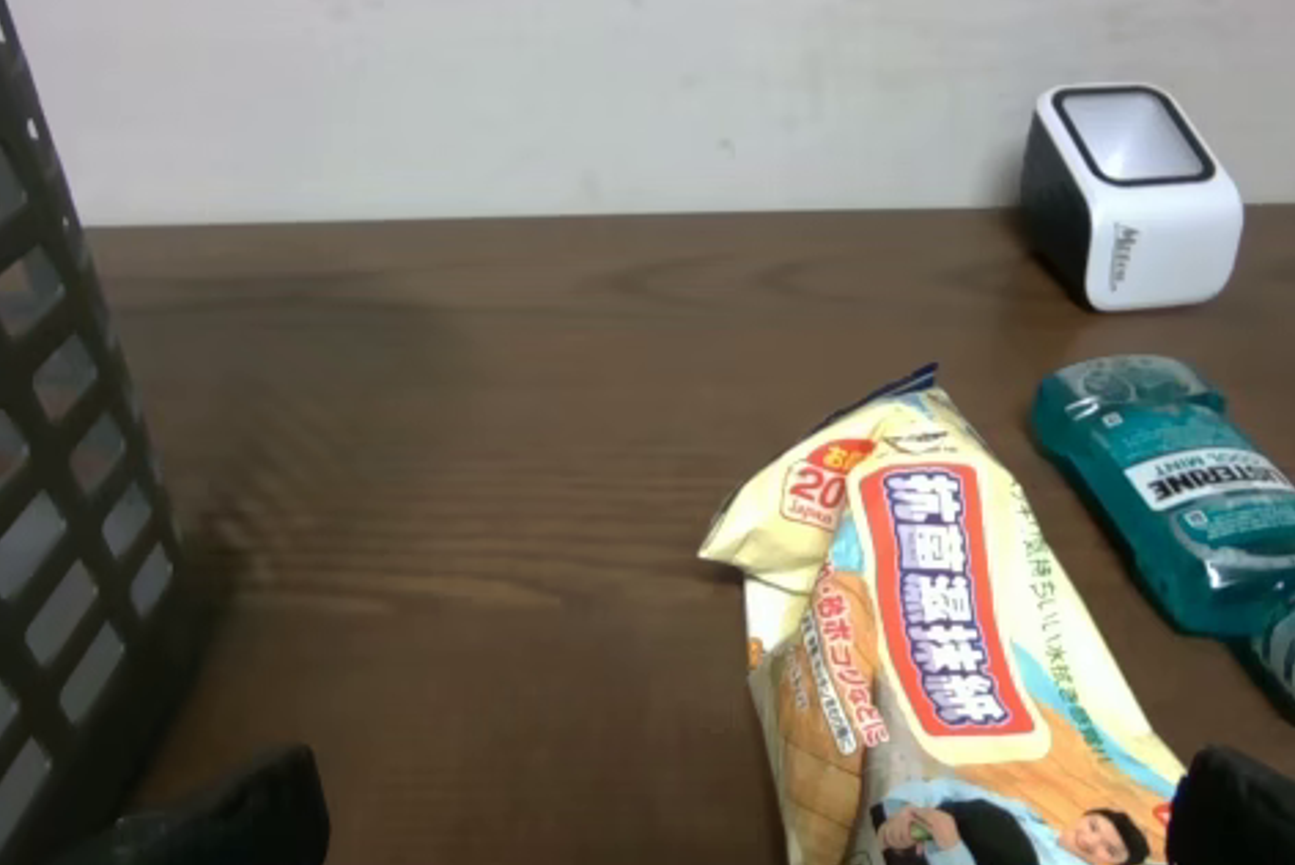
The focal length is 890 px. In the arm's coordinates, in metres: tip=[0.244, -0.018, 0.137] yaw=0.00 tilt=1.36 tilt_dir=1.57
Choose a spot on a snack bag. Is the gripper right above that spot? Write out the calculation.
Snack bag: at (975, 775)
Spot straight below the gripper: below the image
Error right in the image ≈ 0.059 m
Error up in the image ≈ 0.070 m
Image right, in the arm's axes = (cos(yaw), sin(yaw)) = (cos(0.00), sin(0.00)) = (1.000, 0.000)
Image up, in the arm's axes = (-sin(yaw), cos(yaw)) = (0.000, 1.000)
Move = error right × image right + error up × image up = 0.059 × (1.000, 0.000) + 0.070 × (0.000, 1.000) = (0.059, 0.070) m
Goal = tip + move = (0.244, -0.018) + (0.059, 0.070) = (0.303, 0.052) m
Distance to move = √(0.059² + 0.070²) = 0.092 m
Lined up (within 0.02 m)? 0.092 ≥ 0.02, so no
